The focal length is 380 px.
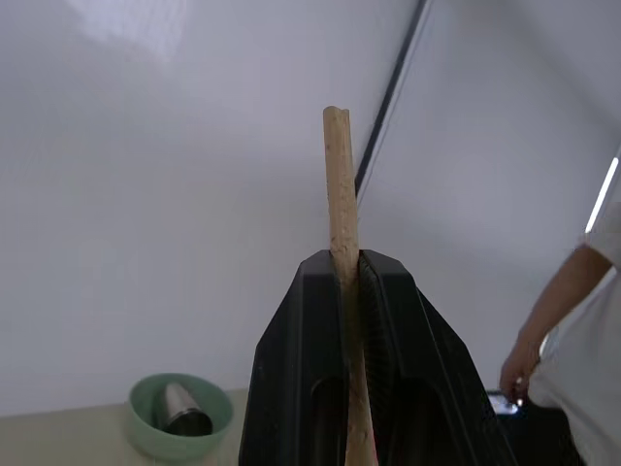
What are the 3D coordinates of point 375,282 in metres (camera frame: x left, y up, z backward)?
(-0.013, -0.010, -0.076)

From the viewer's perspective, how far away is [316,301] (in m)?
0.07

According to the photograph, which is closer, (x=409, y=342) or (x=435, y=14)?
(x=409, y=342)

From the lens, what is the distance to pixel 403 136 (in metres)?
0.81

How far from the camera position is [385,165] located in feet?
2.66

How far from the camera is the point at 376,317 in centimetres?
7.0

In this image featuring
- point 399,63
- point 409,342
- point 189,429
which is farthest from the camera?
point 399,63

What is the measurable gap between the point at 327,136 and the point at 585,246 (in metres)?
0.95

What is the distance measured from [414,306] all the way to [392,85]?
2.566 ft

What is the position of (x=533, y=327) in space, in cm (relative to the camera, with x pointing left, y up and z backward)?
(-49.5, -20.8, -84.1)

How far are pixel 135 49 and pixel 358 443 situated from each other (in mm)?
548

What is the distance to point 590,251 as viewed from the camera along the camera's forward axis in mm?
825

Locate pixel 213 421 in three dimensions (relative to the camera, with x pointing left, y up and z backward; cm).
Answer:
(13.6, -26.6, -53.8)

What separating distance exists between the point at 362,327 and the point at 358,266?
0.62 inches

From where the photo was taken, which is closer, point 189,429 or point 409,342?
point 409,342

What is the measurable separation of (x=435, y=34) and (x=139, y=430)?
2.853 ft

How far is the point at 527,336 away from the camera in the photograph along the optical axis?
0.84 metres

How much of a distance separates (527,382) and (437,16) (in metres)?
0.81

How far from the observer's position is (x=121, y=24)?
472 mm

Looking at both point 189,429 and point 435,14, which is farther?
point 435,14

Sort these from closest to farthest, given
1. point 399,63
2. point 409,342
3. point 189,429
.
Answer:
1. point 409,342
2. point 189,429
3. point 399,63

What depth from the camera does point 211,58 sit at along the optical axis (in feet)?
1.77

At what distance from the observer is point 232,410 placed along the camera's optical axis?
54.3 cm
